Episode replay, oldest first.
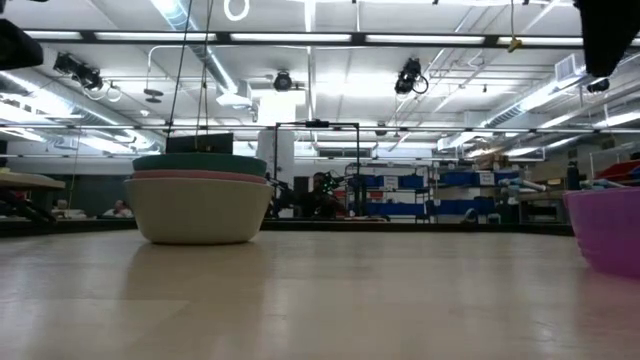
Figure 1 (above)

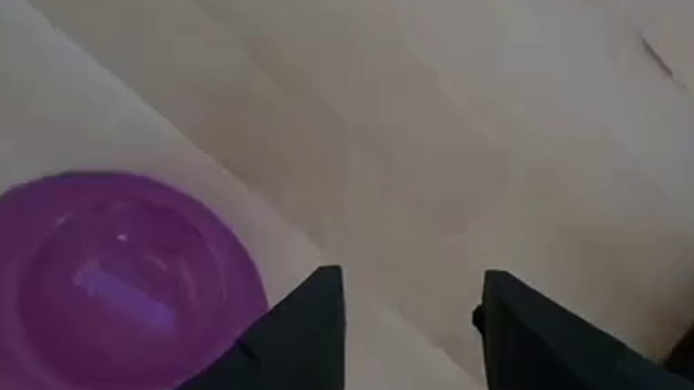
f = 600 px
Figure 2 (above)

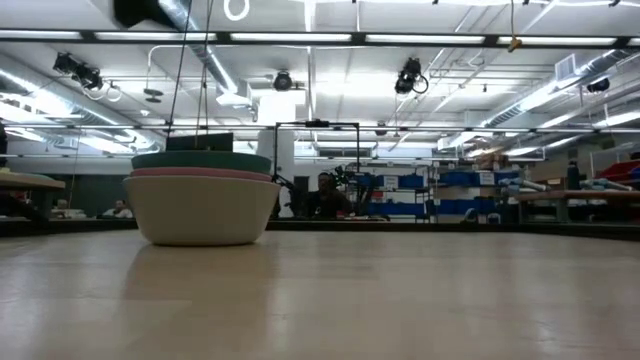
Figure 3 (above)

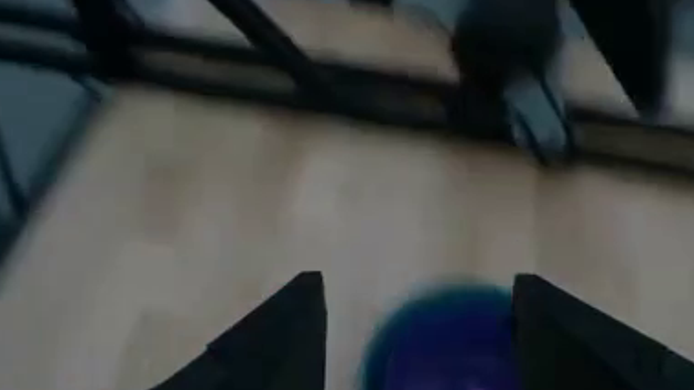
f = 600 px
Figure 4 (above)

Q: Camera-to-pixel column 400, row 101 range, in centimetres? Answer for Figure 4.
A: Approximately 58.0 centimetres.
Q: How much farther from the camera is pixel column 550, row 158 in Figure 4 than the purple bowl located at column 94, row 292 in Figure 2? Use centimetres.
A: 30.3 centimetres.
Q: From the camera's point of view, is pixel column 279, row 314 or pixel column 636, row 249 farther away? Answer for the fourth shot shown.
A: Pixel column 636, row 249.
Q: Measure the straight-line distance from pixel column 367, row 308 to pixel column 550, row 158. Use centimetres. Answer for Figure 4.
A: Approximately 23.8 centimetres.
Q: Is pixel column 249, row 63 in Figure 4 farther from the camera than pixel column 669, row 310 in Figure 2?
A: Yes.
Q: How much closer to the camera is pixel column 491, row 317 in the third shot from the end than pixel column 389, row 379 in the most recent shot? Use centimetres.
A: 26.3 centimetres.
